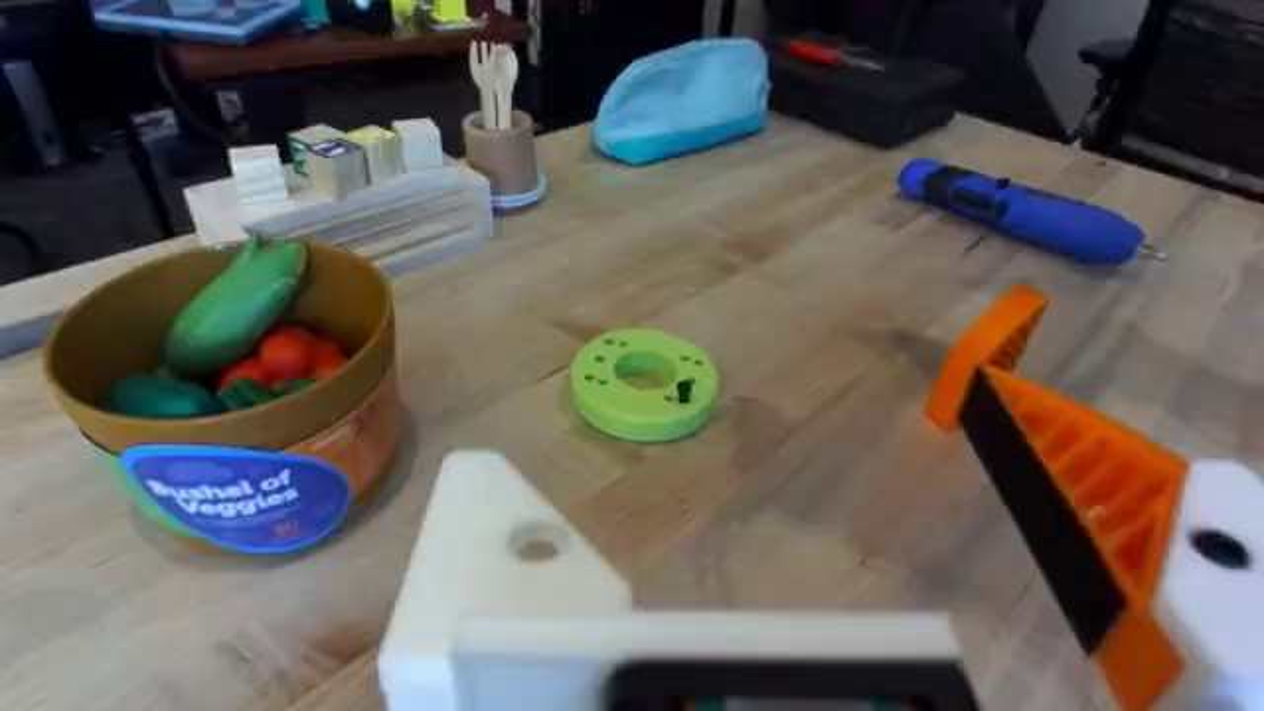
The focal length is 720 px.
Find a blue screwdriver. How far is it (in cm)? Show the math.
Location: (1063, 226)
Edge pixels: (1025, 241), (1040, 190)
Size in pixels = sqrt((1040 - 1025)^2 + (241 - 190)^2) = 53 px
Actual size ≈ 4.4 cm
Depth = focal length * actual size / size in pixels = 720 * 4.4 / 53 = 59.8 cm
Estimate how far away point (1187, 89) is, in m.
1.472
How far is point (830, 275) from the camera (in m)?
0.574
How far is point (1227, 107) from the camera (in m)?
1.423
